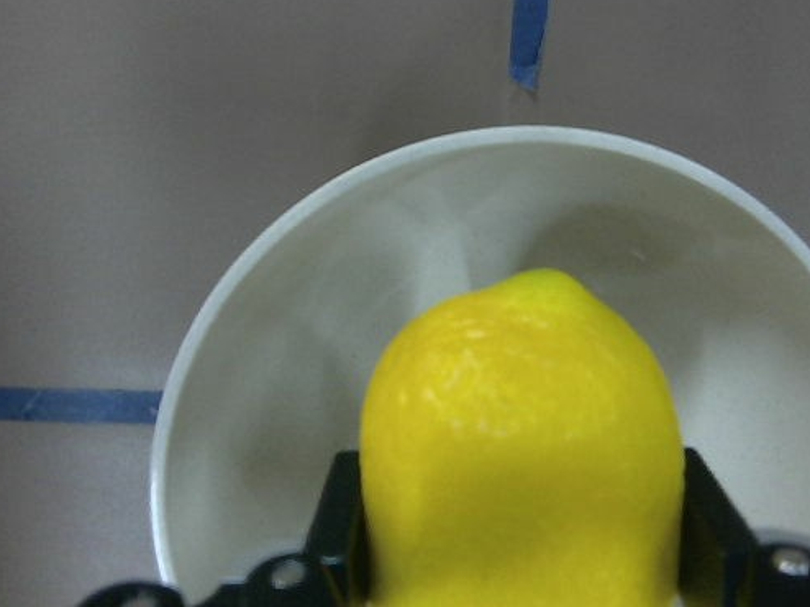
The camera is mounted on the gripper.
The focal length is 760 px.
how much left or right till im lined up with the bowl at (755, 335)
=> Right 6.0 centimeters
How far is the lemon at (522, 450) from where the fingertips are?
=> About 2.5 centimeters
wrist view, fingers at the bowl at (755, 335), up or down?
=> Up
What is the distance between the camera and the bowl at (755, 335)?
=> About 18.3 centimeters
